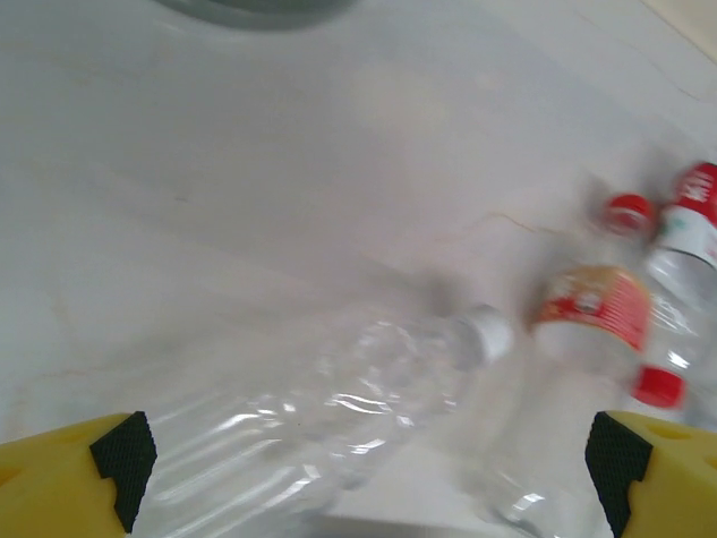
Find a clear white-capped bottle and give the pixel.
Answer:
(336,410)

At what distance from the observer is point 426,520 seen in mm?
244

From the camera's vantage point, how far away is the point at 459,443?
0.261 meters

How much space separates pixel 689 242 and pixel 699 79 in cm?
24.7

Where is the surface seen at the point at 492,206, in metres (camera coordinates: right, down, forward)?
(0.091, -0.043, 0.304)

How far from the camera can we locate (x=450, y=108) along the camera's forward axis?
0.305 meters

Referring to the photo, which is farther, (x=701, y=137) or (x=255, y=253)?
(x=701, y=137)

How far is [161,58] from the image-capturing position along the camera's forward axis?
22.9 cm

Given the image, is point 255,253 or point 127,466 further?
point 255,253

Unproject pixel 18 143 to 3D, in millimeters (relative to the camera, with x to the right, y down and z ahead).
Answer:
(-151, -56, 196)

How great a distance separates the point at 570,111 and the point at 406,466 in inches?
11.78

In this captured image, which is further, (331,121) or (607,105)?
(607,105)

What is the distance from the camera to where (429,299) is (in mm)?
270

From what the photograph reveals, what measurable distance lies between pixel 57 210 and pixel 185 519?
150mm

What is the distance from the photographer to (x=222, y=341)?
0.713 feet

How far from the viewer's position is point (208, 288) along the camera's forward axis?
0.219 meters

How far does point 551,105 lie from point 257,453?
0.325 metres

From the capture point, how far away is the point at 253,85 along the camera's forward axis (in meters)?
0.248
